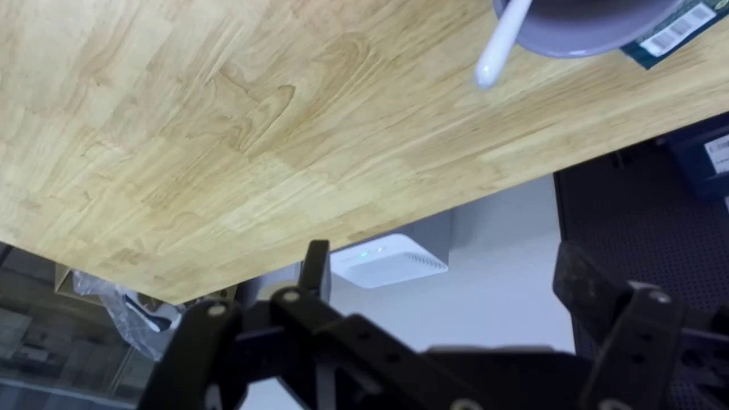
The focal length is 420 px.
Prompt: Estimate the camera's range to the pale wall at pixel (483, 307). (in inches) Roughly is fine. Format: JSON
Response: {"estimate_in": 43}

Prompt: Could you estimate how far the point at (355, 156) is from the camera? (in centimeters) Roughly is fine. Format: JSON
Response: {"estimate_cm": 50}

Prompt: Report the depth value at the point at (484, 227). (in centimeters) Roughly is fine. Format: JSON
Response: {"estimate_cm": 120}

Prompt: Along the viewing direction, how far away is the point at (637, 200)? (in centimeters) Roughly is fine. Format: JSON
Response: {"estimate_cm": 92}

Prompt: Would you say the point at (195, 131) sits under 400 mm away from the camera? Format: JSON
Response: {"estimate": false}

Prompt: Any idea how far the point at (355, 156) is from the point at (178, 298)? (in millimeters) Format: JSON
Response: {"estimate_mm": 793}

